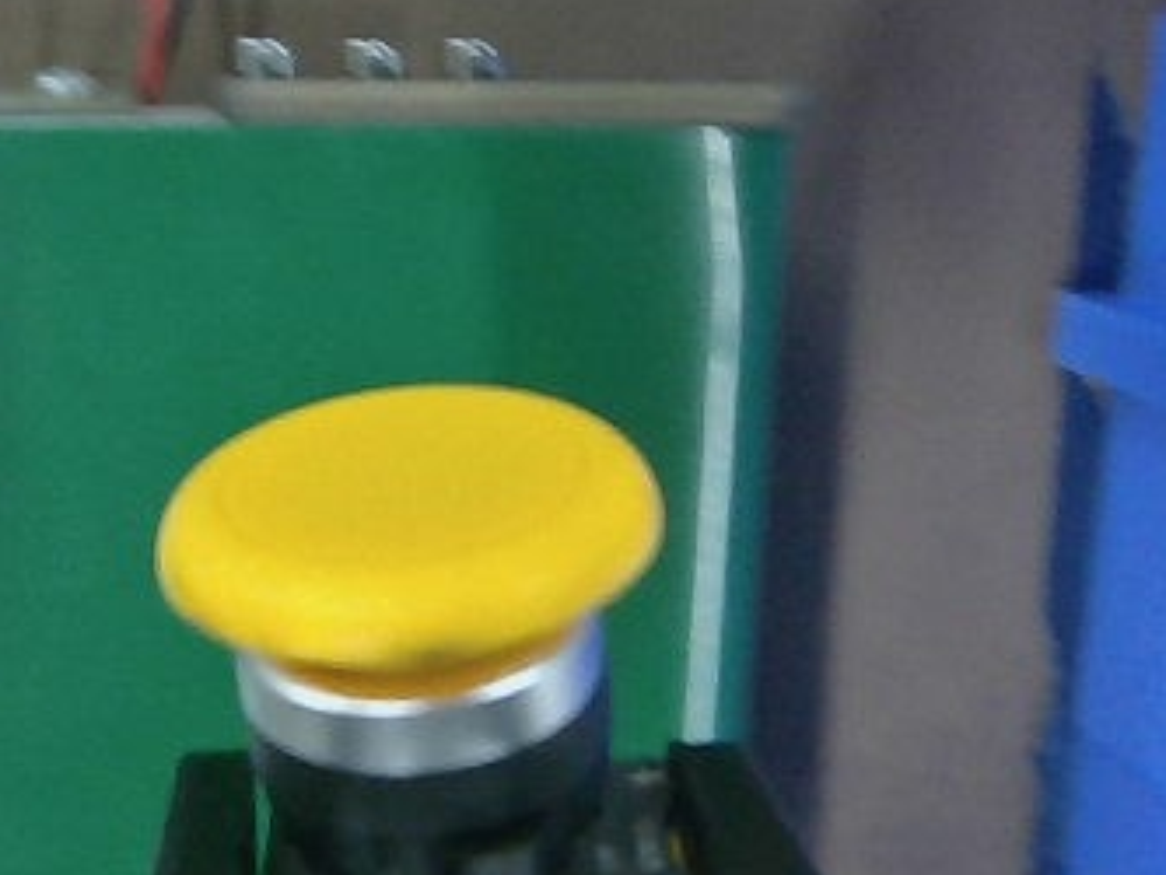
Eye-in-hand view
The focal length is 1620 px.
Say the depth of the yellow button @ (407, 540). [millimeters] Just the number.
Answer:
130
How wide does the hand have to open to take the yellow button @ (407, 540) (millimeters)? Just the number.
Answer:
41
